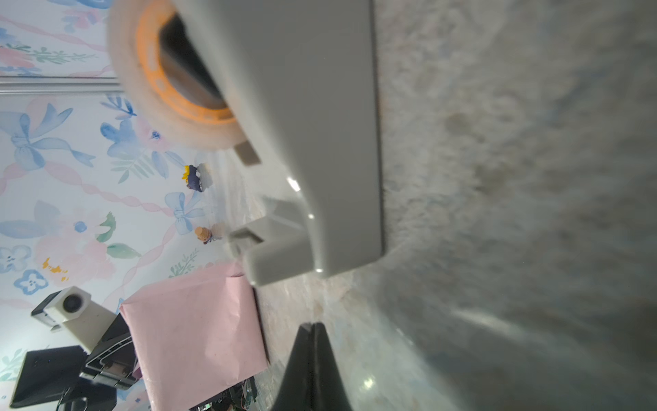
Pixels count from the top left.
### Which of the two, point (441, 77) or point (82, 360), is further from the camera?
point (82, 360)

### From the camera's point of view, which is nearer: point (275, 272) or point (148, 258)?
point (275, 272)

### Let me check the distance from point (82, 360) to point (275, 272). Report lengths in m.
approx. 0.468 m

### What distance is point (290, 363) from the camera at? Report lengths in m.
approx. 0.074 m

